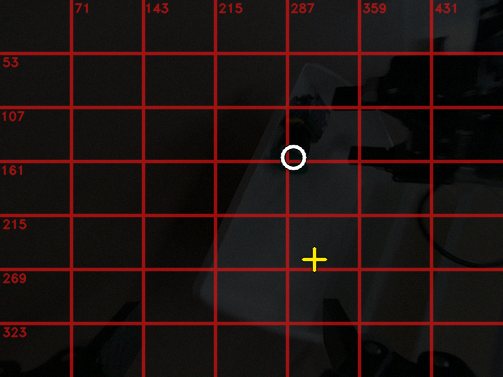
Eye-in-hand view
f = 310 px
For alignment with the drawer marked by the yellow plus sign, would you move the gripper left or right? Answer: Right.
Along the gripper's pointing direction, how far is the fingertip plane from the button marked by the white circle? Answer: About 133 mm.
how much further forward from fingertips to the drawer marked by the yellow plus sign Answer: About 225 mm.
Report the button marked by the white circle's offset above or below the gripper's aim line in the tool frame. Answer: Up: 84 mm.
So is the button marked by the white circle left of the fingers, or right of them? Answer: Right.
